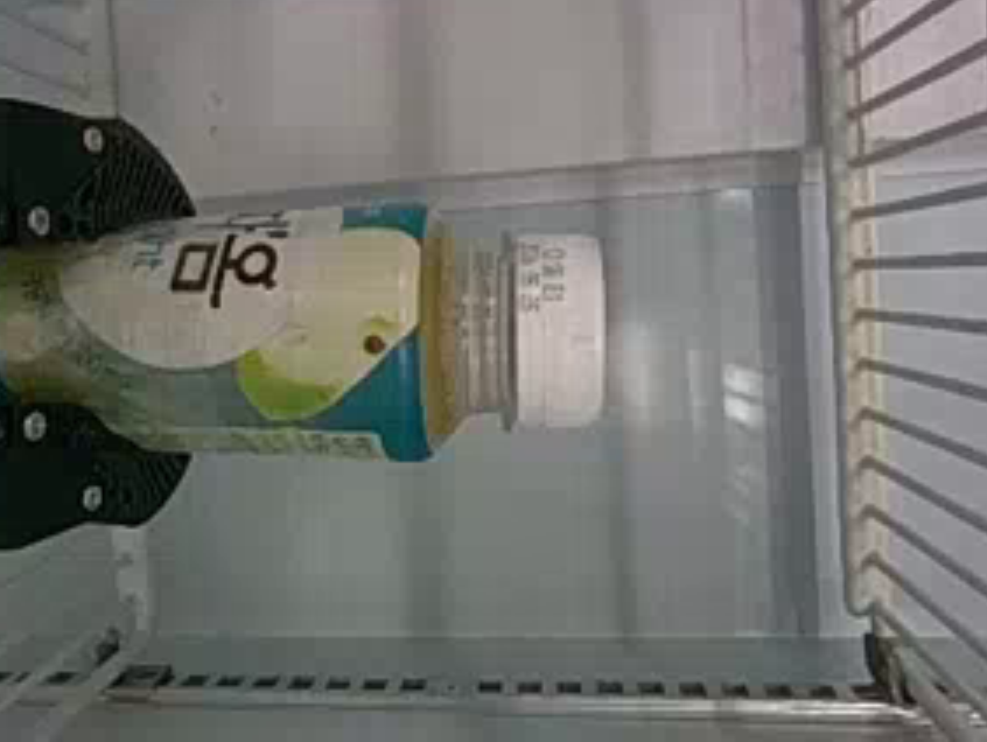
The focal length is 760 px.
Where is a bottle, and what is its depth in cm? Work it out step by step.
Location: (316, 330)
Edges: (197, 218), (197, 449)
Size in the image = 449 − 218 = 231 px
True size ≈ 4.6 cm
Distance from the camera = focal length × true size / size in the image = 760 × 4.6 / 231 = 15.1 cm
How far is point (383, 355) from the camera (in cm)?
13.8
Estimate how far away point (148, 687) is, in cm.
28.6
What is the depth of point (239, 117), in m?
0.302
